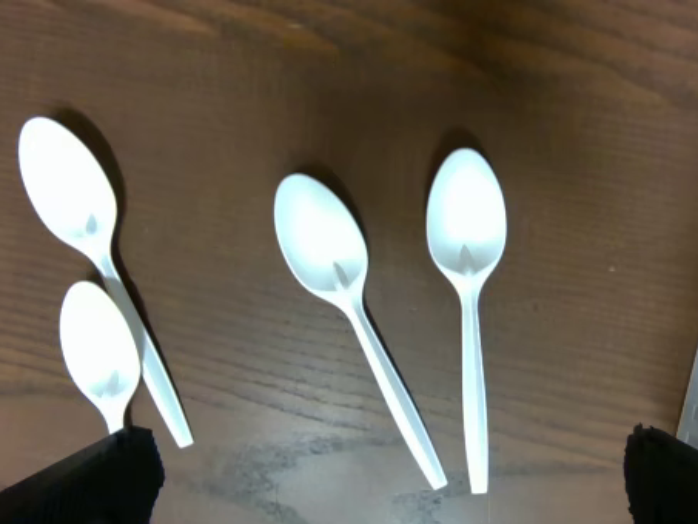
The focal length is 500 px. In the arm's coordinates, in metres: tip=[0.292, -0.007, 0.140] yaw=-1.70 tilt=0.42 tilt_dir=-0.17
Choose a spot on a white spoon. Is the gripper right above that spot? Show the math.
White spoon: pixel (96, 336)
Going straight down, the gripper lands at: (378, 337)
Error right in the picture ≈ -0.133 m
Error up in the picture ≈ 0.000 m
Picture right, in the arm's axes = (cos(yaw), sin(yaw)) = (cos(-1.70), sin(-1.70)) = (-0.129, -0.992)
Picture up, in the arm's axes = (-sin(yaw), cos(yaw)) = (0.992, -0.129)
Move = error right × picture right + error up × picture up = -0.133 × (-0.129, -0.992) + 0.000 × (0.992, -0.129) = (0.017, 0.132) m
New position = tip + move = (0.292, -0.007) + (0.017, 0.132) = (0.309, 0.125) m
Length of the move = √(0.017² + 0.132²) = 0.133 m
Lined up (within 0.02 m)? 0.133 ≥ 0.02, so no
